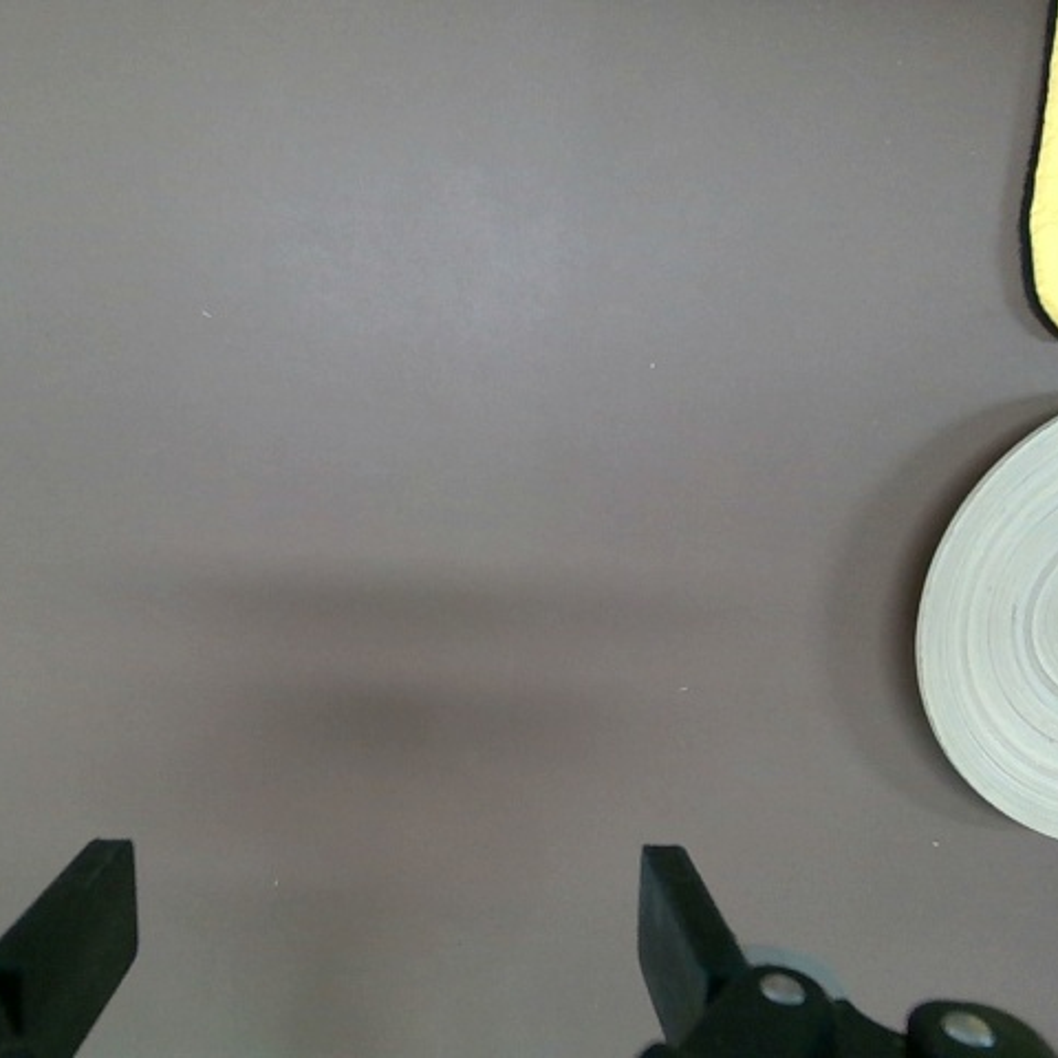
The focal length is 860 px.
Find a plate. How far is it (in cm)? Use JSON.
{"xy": [1028, 644], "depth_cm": 53.7}
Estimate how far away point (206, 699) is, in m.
0.571
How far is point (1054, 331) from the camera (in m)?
0.528
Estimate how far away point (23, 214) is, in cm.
52.5
